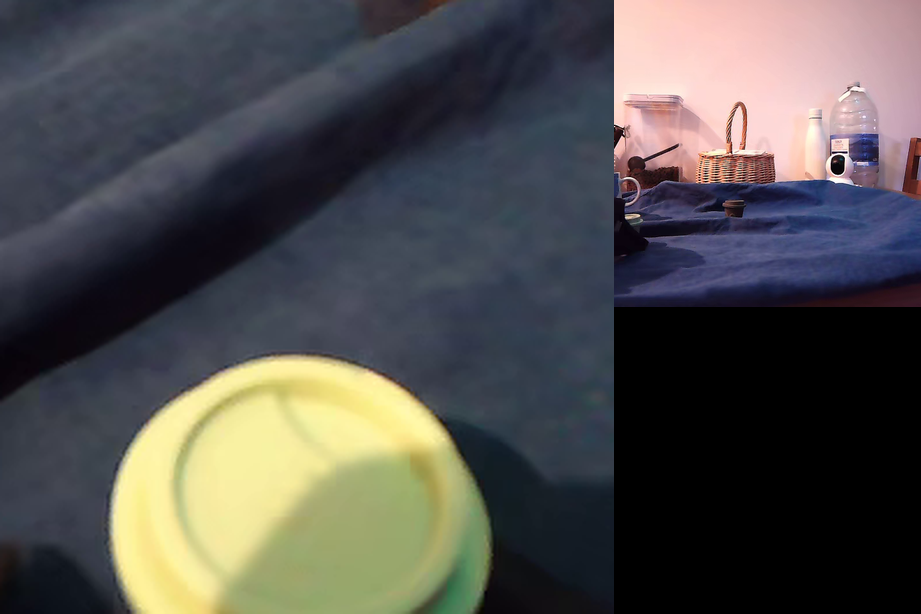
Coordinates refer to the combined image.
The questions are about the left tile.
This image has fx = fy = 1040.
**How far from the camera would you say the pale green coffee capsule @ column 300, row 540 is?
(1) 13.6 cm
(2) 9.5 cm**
2

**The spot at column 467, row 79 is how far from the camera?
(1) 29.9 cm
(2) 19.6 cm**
2

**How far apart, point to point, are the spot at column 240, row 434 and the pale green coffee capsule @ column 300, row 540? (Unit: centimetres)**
1.3 cm

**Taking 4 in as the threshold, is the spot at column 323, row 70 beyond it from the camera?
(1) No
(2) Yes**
2

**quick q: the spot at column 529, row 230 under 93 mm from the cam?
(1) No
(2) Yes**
1

